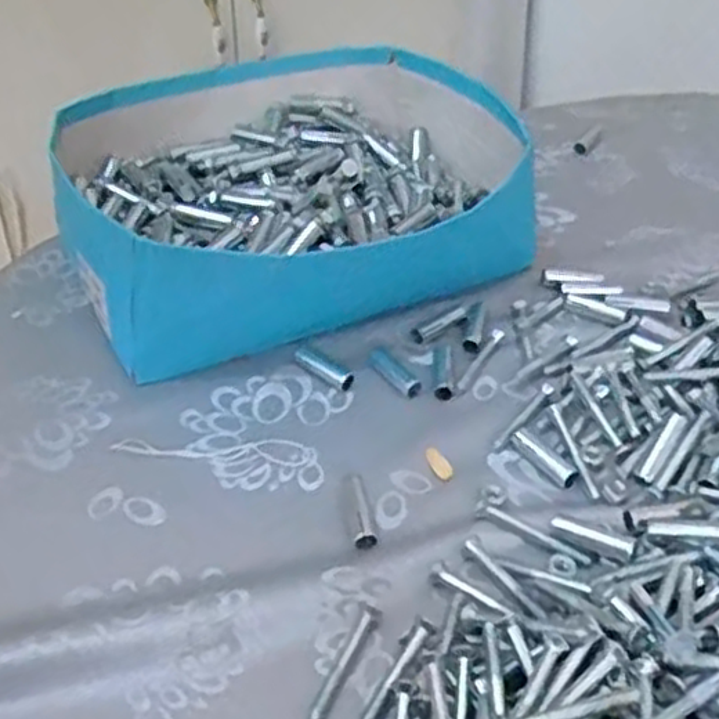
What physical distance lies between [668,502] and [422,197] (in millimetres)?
269

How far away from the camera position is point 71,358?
0.54 m

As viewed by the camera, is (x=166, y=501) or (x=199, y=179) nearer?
(x=166, y=501)

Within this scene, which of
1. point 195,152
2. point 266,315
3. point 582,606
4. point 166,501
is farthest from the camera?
point 195,152

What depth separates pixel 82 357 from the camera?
1.757 feet

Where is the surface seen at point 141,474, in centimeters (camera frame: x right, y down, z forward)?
(-11.3, 6.0, 47.2)

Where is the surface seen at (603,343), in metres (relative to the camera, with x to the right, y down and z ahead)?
(0.145, -0.010, 0.548)

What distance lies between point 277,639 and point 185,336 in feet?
0.60

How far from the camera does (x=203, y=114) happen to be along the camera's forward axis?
670mm

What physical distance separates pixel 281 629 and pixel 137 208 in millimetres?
307

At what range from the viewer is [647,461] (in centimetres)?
46.9

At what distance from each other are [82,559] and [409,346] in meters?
0.23

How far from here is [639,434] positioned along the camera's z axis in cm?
48.8

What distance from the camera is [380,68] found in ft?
2.25

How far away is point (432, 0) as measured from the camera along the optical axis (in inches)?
51.43

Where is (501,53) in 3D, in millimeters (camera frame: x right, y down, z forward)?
(210, -455, 1332)

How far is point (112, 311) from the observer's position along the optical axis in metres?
0.51

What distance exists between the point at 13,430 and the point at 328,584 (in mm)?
202

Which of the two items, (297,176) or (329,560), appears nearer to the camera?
(329,560)

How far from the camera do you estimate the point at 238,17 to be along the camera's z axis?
1.23 m

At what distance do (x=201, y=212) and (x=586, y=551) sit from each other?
318 millimetres

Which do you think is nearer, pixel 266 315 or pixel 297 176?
pixel 266 315

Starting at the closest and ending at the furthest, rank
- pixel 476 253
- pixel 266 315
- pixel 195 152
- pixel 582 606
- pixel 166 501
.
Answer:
pixel 582 606, pixel 166 501, pixel 266 315, pixel 476 253, pixel 195 152
